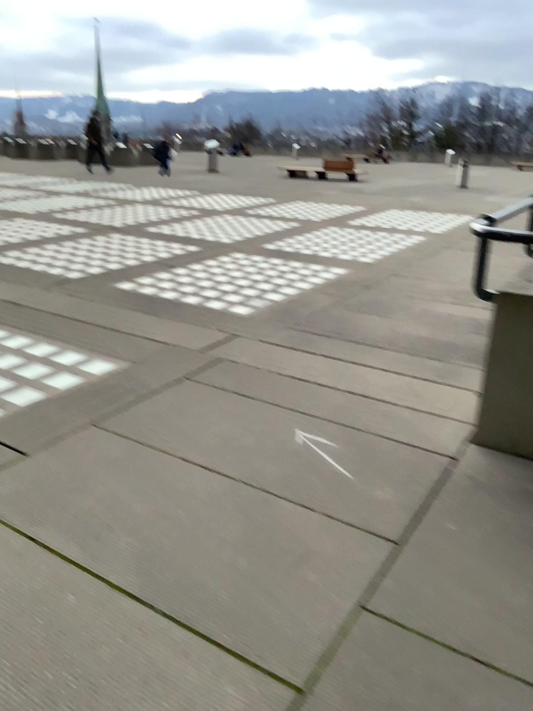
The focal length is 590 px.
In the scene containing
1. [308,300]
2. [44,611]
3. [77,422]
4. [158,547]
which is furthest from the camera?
[308,300]

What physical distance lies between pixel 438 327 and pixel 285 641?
3163 mm

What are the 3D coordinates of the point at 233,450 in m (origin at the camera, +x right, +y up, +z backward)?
(-0.15, -0.49, -2.82)

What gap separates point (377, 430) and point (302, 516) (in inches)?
34.3

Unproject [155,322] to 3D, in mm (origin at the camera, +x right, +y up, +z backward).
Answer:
(-808, 187, -4355)

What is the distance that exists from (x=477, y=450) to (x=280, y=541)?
1258 mm

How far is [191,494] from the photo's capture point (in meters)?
2.47

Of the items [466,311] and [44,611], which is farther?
[466,311]

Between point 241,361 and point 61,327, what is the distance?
135cm

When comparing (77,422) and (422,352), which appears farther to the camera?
(422,352)

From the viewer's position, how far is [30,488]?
2480 mm

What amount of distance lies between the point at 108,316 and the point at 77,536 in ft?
7.99

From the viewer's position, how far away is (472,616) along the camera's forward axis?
6.17ft

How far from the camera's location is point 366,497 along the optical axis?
8.09 ft

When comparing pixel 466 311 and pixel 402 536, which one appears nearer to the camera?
pixel 402 536

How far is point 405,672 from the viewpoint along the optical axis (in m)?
1.67

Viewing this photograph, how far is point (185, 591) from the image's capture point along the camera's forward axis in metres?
1.95

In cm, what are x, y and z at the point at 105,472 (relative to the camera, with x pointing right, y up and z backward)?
(-71, -55, -262)

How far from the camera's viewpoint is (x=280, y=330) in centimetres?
434

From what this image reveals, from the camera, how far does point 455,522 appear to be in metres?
2.34

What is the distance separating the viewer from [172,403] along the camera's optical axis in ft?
10.8

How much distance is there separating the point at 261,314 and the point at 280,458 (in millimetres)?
2022

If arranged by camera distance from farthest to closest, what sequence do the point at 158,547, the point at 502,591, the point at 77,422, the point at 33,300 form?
the point at 33,300, the point at 77,422, the point at 158,547, the point at 502,591
